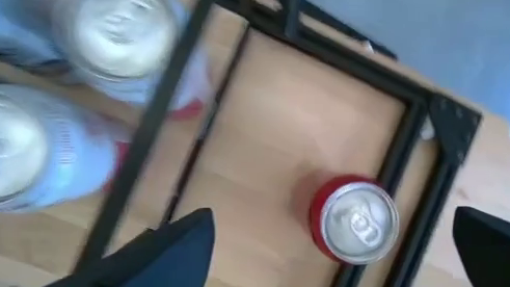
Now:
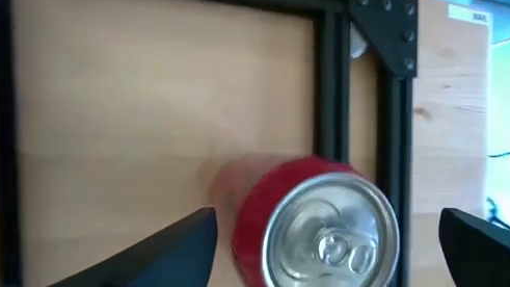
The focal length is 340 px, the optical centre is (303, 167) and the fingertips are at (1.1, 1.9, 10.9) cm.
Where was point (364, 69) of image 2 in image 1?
[428, 150]
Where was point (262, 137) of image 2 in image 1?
[344, 164]
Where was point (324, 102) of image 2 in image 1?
[391, 158]
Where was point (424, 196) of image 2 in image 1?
[439, 255]
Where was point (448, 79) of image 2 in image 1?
[490, 179]
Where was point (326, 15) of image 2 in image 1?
[413, 105]
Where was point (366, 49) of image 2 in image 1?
[433, 136]
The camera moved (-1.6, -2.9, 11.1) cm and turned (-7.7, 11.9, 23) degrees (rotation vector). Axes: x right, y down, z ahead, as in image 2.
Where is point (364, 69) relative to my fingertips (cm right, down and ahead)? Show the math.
Match in image 1: (428, 150)
Lens distortion: small
Without the rotation = (428, 150) rotated by (7.7, -11.9, -23) degrees = (331, 74)
Parallax in x = 331 − 364 = -33 px
Pixels from centre = 331 − 303 = 28 px
Depth = (focal length × move right − pixels from centre × move ahead) ÷ parallax = (340 × (-1.6) − 28 × 11.1) ÷ (-33) = (-544 − 310.8) ÷ (-33) = -854.8 ÷ (-33) = 25.9 cm
Right of the camera = (x − centre x) × depth ÷ focal length = (364 − 303) × 25.9 ÷ 340 = 4.6 cm
Down from the camera = (y − centre y) × depth ÷ focal length = (69 − 167) × 25.9 ÷ 340 = -7.5 cm
Offset = (right, down, depth) − fingertips = (4.6, -7.5, 25.9) − (1.1, 1.9, 10.9) = (3.5, -9.4, 15.0) cm
If I closed now, would that point be between the fingertips? no
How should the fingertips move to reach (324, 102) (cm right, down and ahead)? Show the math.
Match in image 1: (391, 158)
Lens distortion: small
Without the rotation = (391, 158) rotated by (7.7, -11.9, -23) degrees = (302, 94)
Parallax in x = 302 − 324 = -22 px
Pixels from centre = 302 − 303 = -1 px
Depth = (focal length × move right − pixels from centre × move ahead) ÷ parallax = (340 × (-1.6) − (-1) × 11.1) ÷ (-22) = (-544 − (-11.1)) ÷ (-22) = -532.9 ÷ (-22) = 24.2 cm
Right of the camera = (x − centre x) × depth ÷ focal length = (324 − 303) × 24.2 ÷ 340 = 1.5 cm
Down from the camera = (y − centre y) × depth ÷ focal length = (102 − 167) × 24.2 ÷ 340 = -4.6 cm
Offset = (right, down, depth) − fingertips = (1.5, -4.6, 24.2) − (1.1, 1.9, 10.9) = (0.4, -6.5, 13.3) cm
If I closed now, would that point be between the fingertips? no
